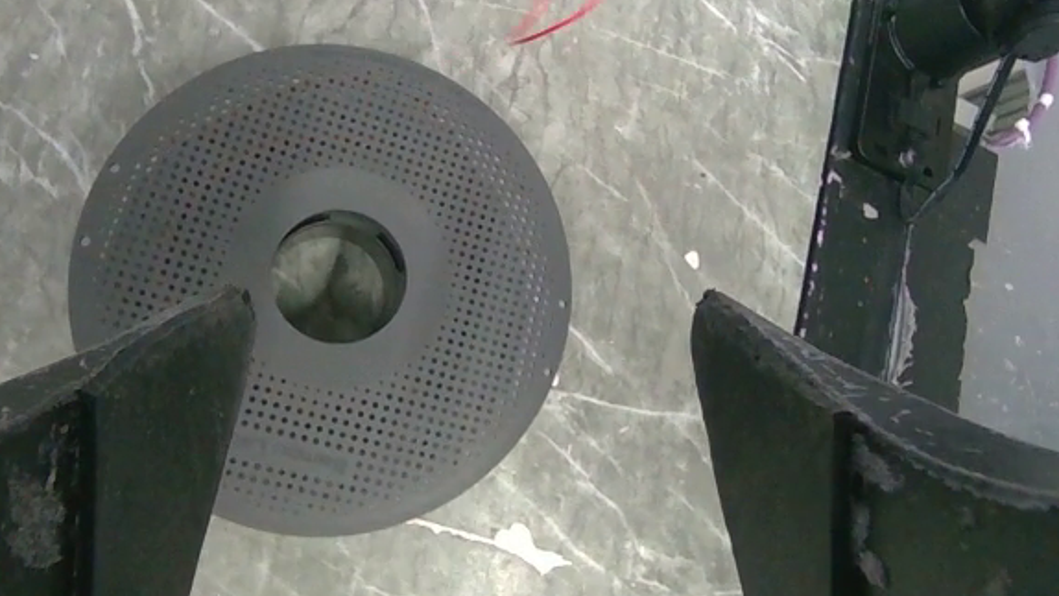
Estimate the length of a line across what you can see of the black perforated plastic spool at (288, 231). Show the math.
Real size: about 19.6 cm
Edge pixels: (174, 95), (487, 470)
Size in the image = sqrt((487 - 174)^2 + (470 - 95)^2) = 488 px
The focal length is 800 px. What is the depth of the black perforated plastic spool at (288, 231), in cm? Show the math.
Distance from the camera = focal length * real size / size in the image = 800 * 19.6 / 488 = 32.1 cm
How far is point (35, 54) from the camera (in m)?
0.369
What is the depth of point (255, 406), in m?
0.301
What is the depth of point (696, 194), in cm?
45.9
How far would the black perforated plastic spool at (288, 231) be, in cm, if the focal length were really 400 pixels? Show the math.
Distance from the camera = focal length * real size / size in the image = 400 * 19.6 / 488 = 16.1 cm
